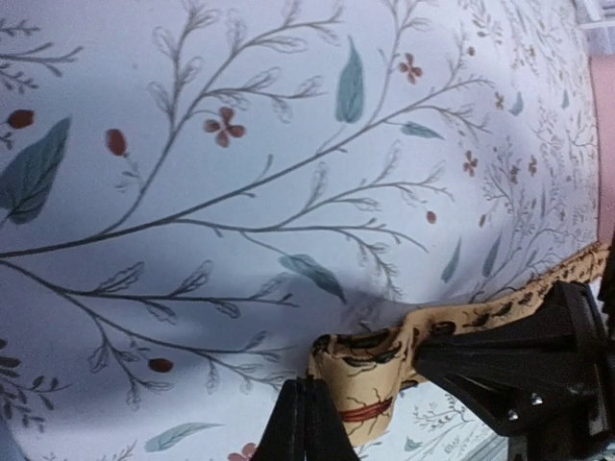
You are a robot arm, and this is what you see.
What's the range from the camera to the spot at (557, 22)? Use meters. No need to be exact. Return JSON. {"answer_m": 0.22}
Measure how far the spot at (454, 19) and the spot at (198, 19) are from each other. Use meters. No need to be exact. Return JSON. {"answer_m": 0.13}
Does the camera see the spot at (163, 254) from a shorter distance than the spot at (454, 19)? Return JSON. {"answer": true}
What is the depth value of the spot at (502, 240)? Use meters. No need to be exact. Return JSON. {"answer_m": 0.19}
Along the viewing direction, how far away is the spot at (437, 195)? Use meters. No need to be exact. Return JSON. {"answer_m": 0.15}
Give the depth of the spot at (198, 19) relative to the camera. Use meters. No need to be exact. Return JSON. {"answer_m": 0.08}
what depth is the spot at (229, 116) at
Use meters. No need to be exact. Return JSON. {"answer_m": 0.10}
